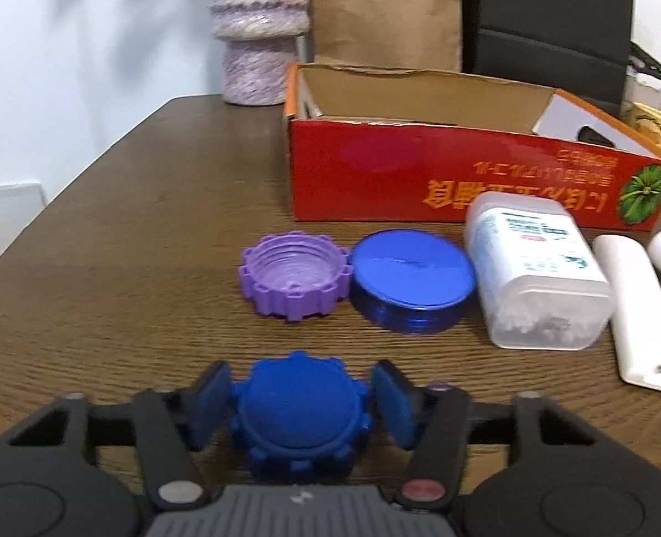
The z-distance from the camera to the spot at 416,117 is 45.8 centimetres.
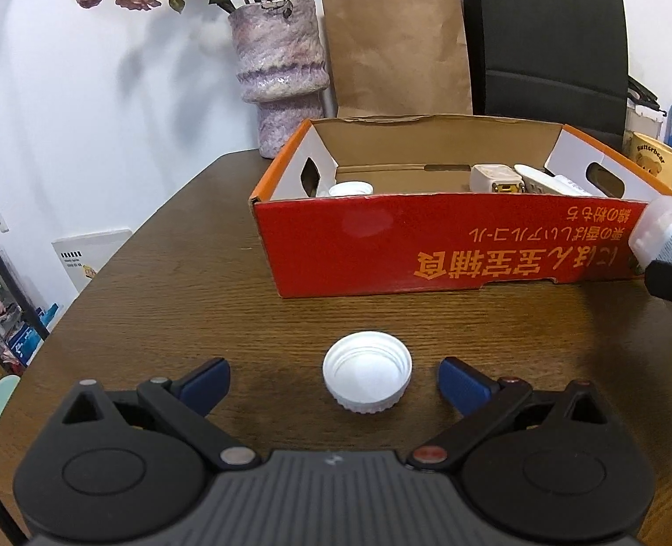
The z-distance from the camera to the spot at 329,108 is 50.9 centimetres.
